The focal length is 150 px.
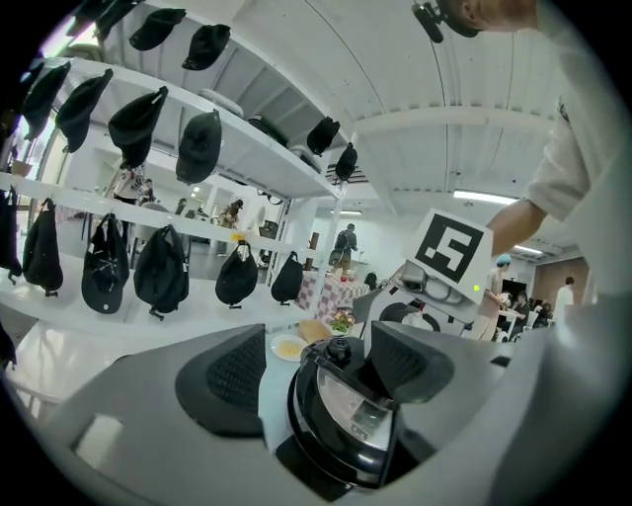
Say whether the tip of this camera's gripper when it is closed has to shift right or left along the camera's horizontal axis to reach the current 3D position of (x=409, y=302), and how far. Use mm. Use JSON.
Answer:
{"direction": "right", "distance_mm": 103}

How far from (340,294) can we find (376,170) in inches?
98.35

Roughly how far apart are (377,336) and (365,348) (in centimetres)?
13.0

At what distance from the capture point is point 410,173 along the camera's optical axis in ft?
8.036

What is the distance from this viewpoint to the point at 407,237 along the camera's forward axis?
3.959 metres

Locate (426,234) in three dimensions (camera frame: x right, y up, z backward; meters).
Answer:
(0.111, 0.017, -0.134)

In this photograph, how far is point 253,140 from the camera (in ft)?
1.668

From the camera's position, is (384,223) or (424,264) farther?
(384,223)

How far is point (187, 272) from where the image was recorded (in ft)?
1.260

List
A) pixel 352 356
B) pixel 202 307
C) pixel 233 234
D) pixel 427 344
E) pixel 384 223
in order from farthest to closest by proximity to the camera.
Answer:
pixel 384 223, pixel 202 307, pixel 233 234, pixel 352 356, pixel 427 344

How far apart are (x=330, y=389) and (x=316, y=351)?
0.059m

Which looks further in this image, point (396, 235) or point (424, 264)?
point (396, 235)

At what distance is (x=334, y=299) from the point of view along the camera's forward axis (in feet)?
4.118

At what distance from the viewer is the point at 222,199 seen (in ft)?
15.261

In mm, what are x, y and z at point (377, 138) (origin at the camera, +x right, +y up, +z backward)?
(915, 1737, -1910)

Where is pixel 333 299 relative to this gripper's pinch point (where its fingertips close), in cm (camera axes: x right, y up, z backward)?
(12.0, -37.6, -115.2)

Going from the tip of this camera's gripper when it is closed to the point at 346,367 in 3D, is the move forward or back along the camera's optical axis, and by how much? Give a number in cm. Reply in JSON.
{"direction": "forward", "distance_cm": 5.1}

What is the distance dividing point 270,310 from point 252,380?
84.9 centimetres

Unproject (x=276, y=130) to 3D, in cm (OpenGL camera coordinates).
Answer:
(-24.4, 68.9, -70.6)

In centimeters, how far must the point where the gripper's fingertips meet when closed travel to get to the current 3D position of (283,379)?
40.7

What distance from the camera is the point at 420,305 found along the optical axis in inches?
6.16

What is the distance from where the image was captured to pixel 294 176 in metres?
0.806

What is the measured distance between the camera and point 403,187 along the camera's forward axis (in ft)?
9.928

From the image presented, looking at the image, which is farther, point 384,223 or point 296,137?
point 384,223

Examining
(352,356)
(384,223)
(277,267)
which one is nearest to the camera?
(352,356)

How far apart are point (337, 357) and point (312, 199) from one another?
134.5 cm

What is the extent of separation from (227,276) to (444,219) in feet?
1.940
